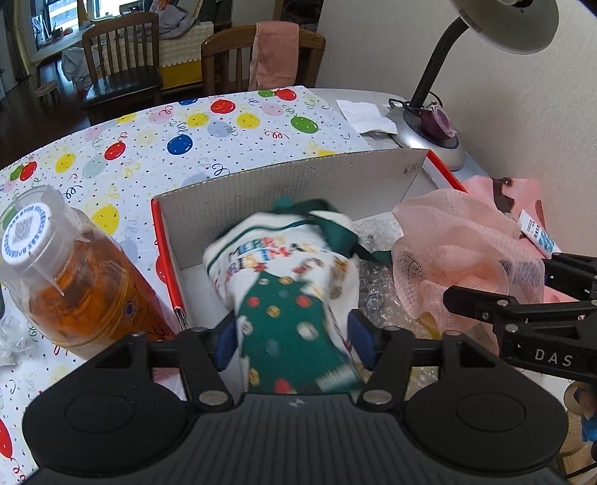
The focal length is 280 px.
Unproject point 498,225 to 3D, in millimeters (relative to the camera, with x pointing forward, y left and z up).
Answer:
(173, -154, 17)

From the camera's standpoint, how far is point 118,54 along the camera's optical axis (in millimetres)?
1051

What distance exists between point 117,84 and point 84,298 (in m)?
1.54

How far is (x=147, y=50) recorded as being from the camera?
3.735ft

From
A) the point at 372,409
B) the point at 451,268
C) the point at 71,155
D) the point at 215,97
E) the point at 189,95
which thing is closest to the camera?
the point at 372,409

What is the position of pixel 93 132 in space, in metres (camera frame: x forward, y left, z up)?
(0.359, 0.352, 0.199)

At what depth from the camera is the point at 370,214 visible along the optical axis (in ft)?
1.12

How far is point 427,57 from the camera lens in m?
0.53

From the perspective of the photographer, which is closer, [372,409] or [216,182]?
[372,409]

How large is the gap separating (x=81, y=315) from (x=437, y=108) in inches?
21.45

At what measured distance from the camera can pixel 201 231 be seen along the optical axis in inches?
9.00

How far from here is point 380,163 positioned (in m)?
0.26

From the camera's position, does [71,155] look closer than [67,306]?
No

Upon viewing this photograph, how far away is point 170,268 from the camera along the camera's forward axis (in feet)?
0.51

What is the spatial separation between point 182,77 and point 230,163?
1.58 meters

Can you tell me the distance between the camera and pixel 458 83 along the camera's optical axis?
49.5 centimetres

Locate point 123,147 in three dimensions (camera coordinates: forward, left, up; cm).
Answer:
(34.9, 26.5, 15.3)

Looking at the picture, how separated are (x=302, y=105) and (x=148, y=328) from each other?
0.46m

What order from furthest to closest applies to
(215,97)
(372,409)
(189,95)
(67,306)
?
(189,95) → (215,97) → (67,306) → (372,409)

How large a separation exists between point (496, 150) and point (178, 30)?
5.524 ft

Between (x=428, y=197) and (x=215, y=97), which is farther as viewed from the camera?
(x=215, y=97)

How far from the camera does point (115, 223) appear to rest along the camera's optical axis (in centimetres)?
28.1

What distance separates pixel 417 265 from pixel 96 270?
0.21 meters
